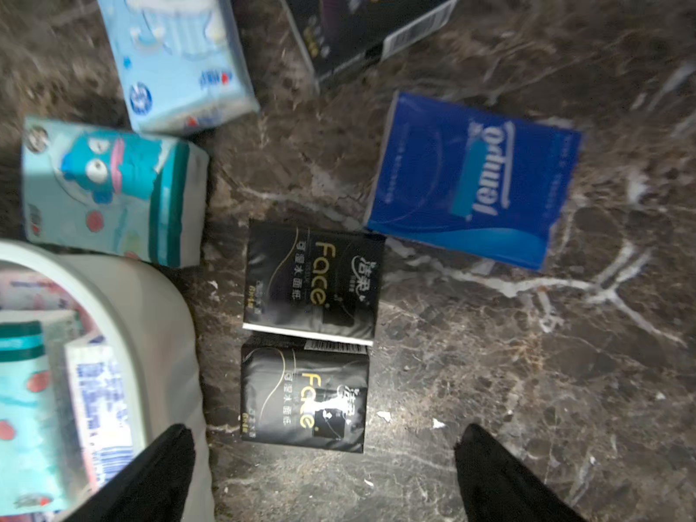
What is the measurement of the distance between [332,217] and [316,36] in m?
0.072

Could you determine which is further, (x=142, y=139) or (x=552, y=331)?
(x=552, y=331)

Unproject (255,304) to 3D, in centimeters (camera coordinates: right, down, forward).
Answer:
(-4.4, 1.9, 13.3)

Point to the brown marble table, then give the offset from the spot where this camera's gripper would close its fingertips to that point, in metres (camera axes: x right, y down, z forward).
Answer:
(540, 383), offset (0.109, 0.008, 0.070)

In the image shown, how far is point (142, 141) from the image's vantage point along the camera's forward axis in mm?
120

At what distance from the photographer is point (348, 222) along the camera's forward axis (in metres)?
0.152

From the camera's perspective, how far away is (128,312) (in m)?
0.100

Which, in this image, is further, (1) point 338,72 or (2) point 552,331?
(2) point 552,331

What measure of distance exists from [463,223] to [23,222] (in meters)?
0.231

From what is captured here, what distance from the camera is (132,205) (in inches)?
4.73

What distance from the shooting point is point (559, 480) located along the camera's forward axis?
170mm

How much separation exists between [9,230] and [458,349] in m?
0.258

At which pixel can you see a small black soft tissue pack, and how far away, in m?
(305,397), 0.139 m

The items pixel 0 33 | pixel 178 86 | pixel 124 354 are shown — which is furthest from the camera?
pixel 0 33

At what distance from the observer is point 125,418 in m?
0.104

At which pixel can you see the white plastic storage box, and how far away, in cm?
(160, 316), 11.7 cm

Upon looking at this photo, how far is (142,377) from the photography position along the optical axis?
0.096 meters

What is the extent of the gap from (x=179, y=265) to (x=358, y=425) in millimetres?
111

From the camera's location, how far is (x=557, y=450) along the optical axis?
168 mm

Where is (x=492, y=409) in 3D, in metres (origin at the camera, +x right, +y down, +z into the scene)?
(0.077, 0.074, 0.165)
